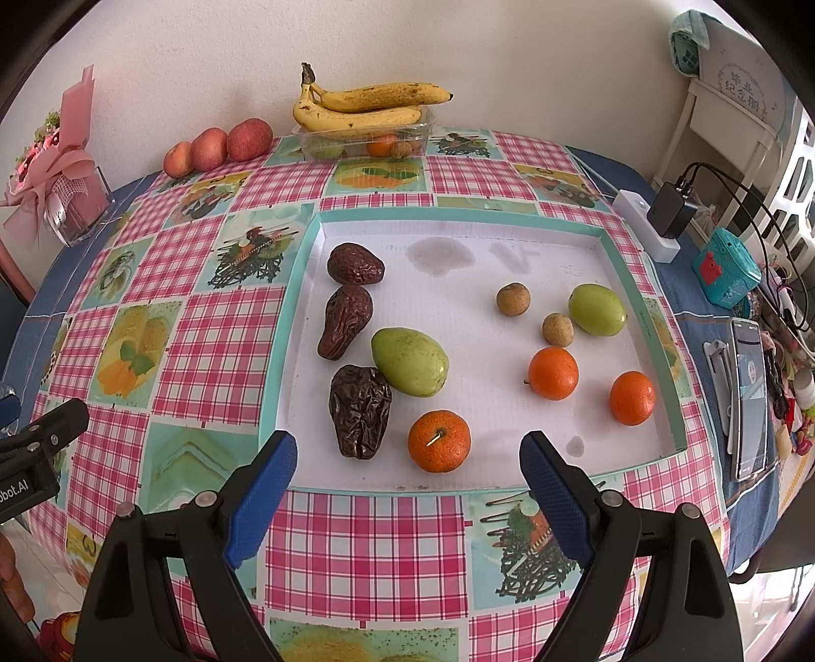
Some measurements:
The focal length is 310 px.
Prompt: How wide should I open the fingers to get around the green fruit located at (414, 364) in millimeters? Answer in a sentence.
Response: To grasp the green fruit located at (414, 364), the gripper must open about 49 mm.

